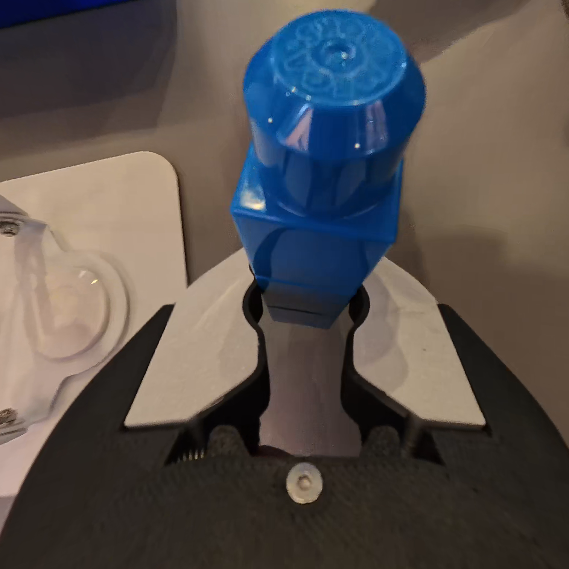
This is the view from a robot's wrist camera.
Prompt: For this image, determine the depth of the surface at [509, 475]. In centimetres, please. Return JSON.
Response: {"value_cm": 5.2}

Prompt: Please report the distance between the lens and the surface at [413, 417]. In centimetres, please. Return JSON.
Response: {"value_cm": 6.1}

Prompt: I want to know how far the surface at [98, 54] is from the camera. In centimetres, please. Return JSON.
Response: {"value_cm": 25.9}

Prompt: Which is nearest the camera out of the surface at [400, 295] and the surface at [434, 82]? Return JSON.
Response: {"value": "surface at [400, 295]"}

